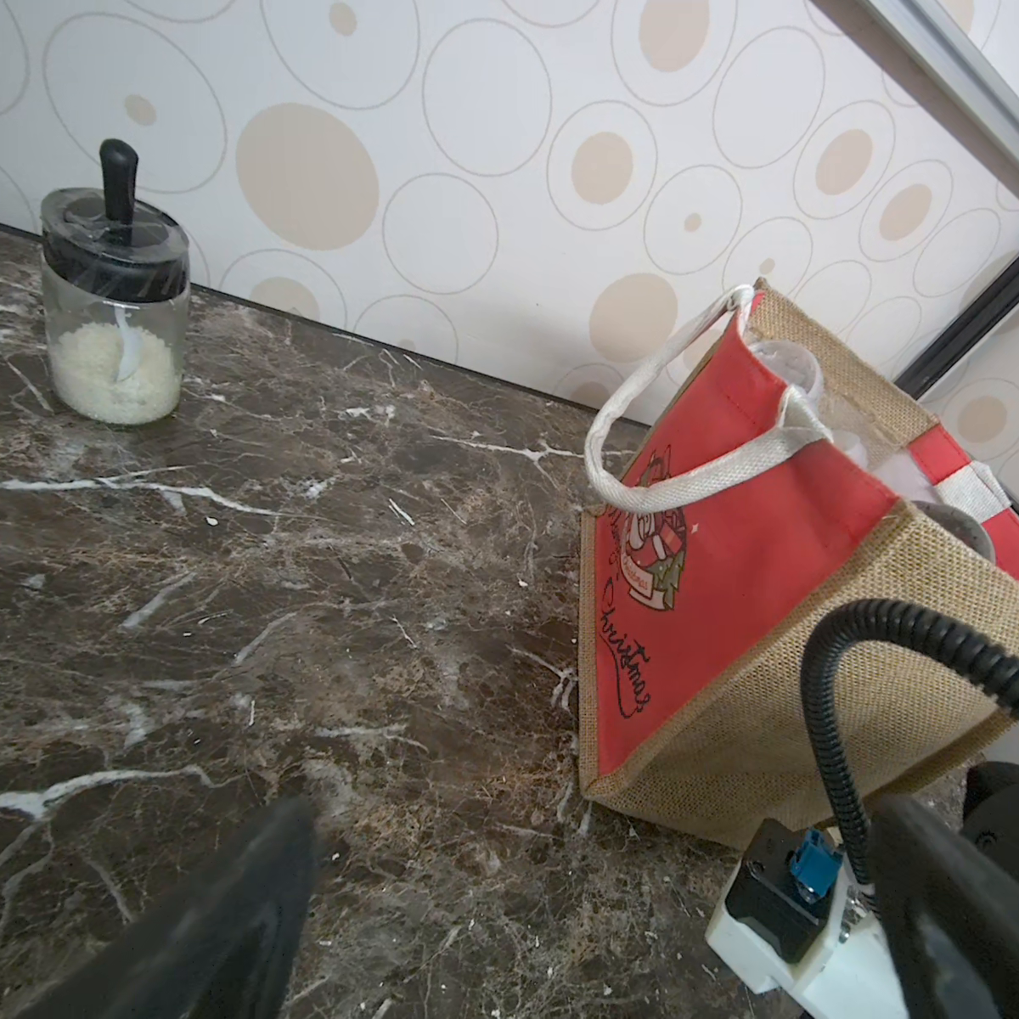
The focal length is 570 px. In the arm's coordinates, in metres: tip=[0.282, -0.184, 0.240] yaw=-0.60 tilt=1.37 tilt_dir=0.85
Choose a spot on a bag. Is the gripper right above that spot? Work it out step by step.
Bag: at (885, 669)
Where the gripper would land: below the image
Error right in the image ~ 0.194 m
Error up in the image ~ 0.124 m
Image right, in the arm's axes = (cos(yaw), sin(yaw)) = (cos(-0.60), sin(-0.60)) = (0.825, -0.565)
Image up, in the arm's axes = (-sin(yaw), cos(yaw)) = (0.565, 0.825)
Move = error right * image right + error up * image up = 0.194 * (0.825, -0.565) + 0.124 * (0.565, 0.825) = (0.230, -0.007) m
Goal = tip + move = (0.282, -0.184) + (0.230, -0.007) = (0.512, -0.191) m
Length of the move = sqrt(0.230**2 + (-0.007)**2) = 0.230 m
Lined up (within 0.02 m)? 0.230 >= 0.02, so no
